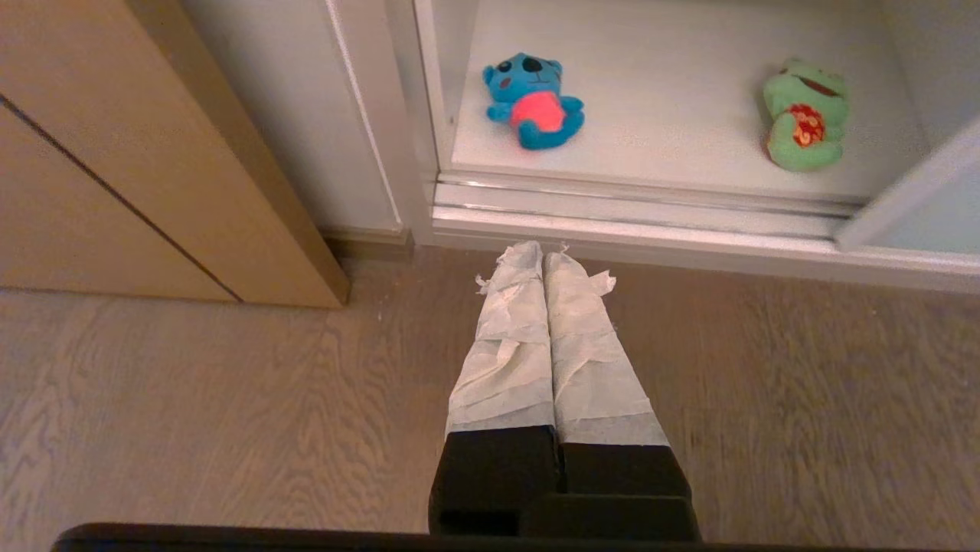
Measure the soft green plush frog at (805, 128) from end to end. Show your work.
True size ≈ 17.4 cm
Edges: (805, 62), (805, 171)
Size in the image = 171 - 62 = 109 px
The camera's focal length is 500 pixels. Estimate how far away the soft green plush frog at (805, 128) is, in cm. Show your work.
Distance = focal length × true size / size in the image = 500 × 17.4 / 109 = 79.8 cm
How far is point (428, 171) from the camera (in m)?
0.725
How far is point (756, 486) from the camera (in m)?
0.676
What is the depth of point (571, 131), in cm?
77.5
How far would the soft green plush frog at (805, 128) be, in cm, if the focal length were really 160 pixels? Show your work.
Distance = focal length × true size / size in the image = 160 × 17.4 / 109 = 25.5 cm
